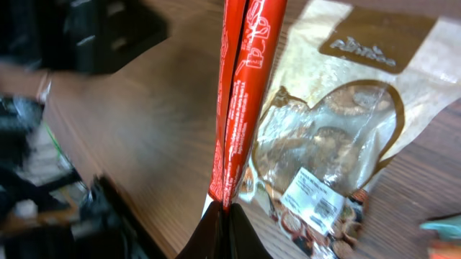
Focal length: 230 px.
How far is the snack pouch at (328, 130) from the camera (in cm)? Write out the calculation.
Actual size ≈ 21.9 cm
Endpoints: (270, 216), (407, 14)
Apparent size = √((407 − 270)² + (216 − 14)²) = 244 px
Depth = focal length × actual size ÷ apparent size = 230 × 21.9 ÷ 244 = 20.6 cm
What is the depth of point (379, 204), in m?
0.201
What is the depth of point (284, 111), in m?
0.238
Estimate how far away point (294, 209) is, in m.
0.213
